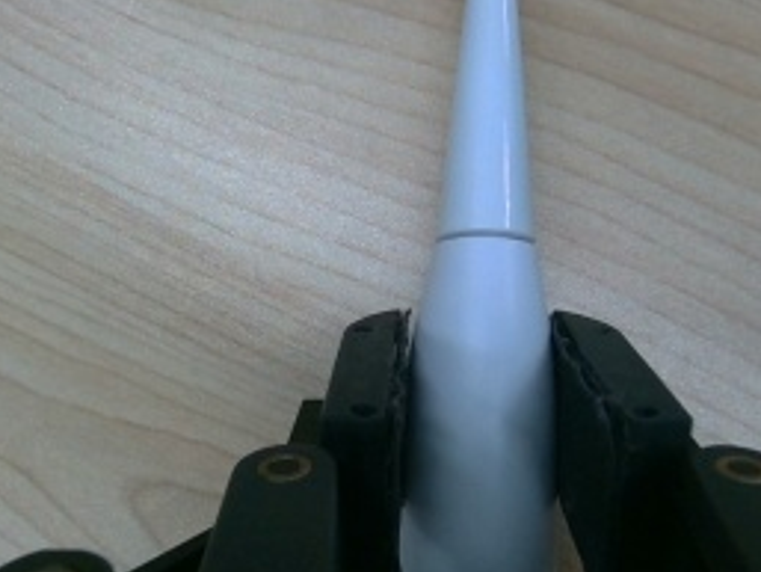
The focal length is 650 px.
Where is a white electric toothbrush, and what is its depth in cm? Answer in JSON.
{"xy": [478, 265], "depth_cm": 8.7}
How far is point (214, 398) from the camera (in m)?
0.114
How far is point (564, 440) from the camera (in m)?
0.087
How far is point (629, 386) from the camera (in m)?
0.076
